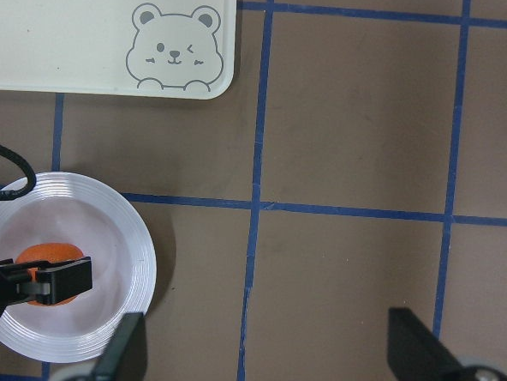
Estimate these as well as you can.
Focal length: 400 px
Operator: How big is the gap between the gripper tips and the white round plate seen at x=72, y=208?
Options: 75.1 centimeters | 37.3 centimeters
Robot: 37.3 centimeters
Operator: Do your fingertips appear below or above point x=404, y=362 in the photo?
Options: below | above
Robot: above
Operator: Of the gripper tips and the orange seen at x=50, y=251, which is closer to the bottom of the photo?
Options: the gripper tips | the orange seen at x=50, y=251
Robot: the gripper tips
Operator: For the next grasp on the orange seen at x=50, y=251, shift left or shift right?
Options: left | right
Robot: left
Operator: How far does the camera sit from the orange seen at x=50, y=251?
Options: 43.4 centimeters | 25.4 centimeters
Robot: 43.4 centimeters
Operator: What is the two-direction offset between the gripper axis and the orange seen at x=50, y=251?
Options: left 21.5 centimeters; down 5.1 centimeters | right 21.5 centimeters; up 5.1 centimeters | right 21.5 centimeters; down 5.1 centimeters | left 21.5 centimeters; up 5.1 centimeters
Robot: left 21.5 centimeters; down 5.1 centimeters
